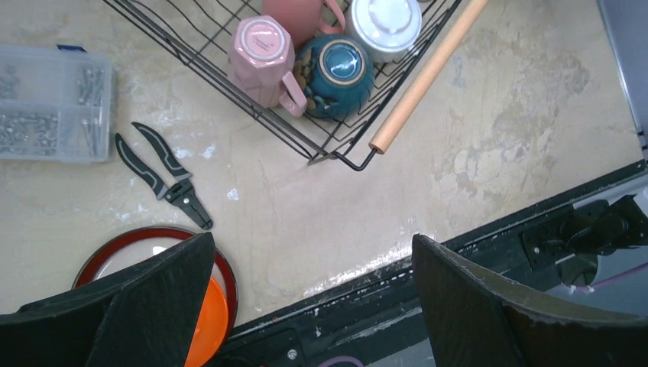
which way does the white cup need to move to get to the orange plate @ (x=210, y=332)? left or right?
left

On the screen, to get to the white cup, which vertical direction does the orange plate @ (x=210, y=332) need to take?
up

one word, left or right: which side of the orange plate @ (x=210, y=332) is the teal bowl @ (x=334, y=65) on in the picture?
right

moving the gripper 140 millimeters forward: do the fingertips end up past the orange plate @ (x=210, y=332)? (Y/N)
Y

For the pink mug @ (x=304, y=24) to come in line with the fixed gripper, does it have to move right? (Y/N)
Y

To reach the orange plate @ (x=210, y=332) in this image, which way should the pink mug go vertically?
down

